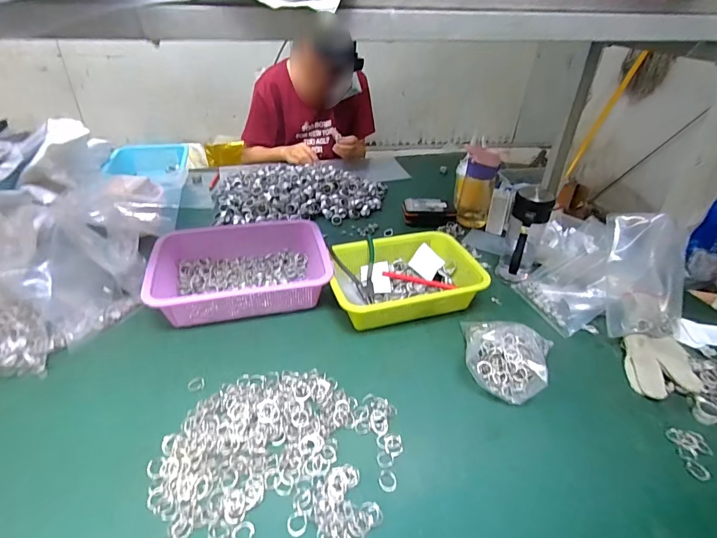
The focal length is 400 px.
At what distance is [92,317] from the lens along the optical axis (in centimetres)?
67.4

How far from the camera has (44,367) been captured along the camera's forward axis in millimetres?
597

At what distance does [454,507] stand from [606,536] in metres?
0.160

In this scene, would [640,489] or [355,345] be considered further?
[355,345]

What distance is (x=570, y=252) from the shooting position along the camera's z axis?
822mm

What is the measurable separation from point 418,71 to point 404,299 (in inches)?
74.24

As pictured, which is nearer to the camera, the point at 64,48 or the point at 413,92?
the point at 64,48

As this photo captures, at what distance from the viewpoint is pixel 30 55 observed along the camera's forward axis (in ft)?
5.523

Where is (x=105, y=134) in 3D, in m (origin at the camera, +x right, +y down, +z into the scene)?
(-1.200, -0.640, 1.921)

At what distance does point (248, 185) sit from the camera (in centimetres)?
104.0

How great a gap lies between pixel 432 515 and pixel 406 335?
0.284 meters

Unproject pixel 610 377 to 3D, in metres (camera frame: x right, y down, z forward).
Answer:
(0.384, 0.165, 0.617)

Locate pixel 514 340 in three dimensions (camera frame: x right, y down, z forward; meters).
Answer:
(0.236, 0.108, 0.610)

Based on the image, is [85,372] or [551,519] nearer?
[551,519]

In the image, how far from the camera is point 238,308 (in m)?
0.708

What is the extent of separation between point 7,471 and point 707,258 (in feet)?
8.182

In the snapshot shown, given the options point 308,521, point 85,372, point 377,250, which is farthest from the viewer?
point 377,250

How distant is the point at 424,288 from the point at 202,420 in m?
0.420

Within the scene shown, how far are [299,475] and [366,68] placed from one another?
2100 mm

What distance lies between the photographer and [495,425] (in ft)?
1.776

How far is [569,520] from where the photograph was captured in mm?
443

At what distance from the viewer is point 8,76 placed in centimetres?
173.0

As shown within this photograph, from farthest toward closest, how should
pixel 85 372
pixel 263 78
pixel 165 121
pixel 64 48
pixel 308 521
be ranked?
pixel 165 121, pixel 64 48, pixel 263 78, pixel 85 372, pixel 308 521
